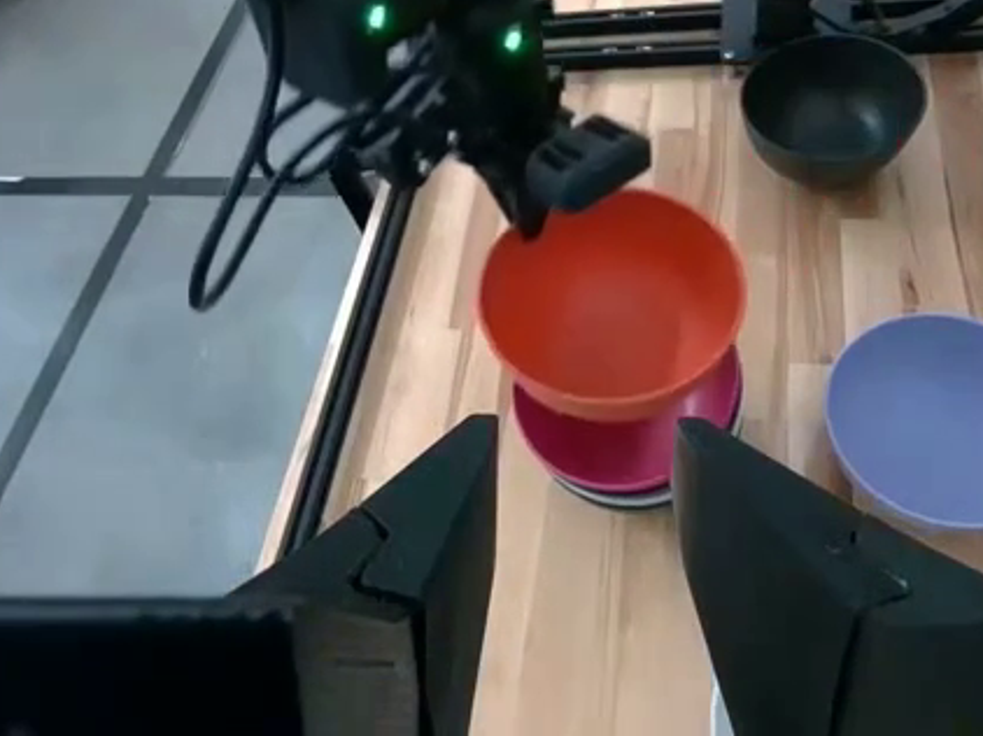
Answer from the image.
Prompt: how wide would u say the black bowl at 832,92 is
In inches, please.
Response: approximately 5.8 inches

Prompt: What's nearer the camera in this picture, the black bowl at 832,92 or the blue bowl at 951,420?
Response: the blue bowl

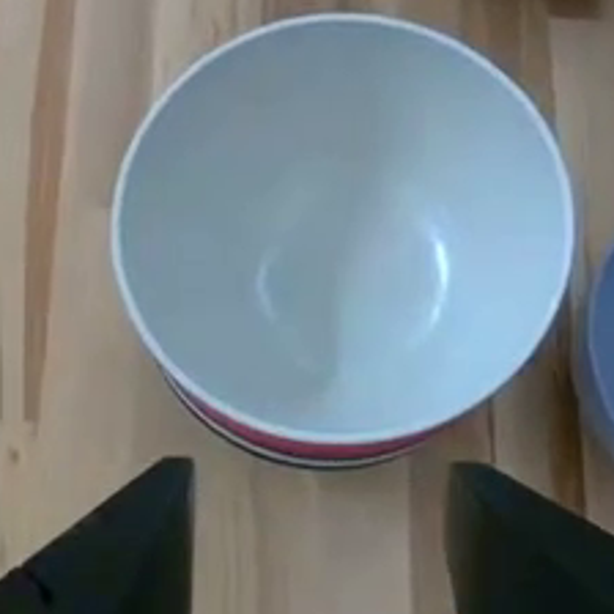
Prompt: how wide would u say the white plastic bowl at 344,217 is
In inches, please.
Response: approximately 5.9 inches

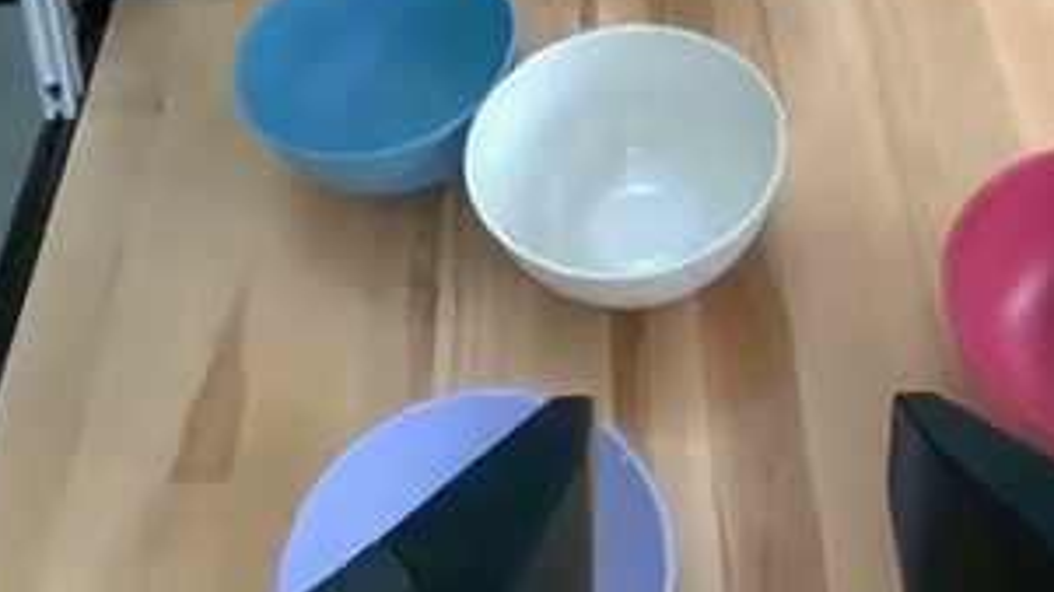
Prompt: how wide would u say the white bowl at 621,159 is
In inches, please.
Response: approximately 5.7 inches

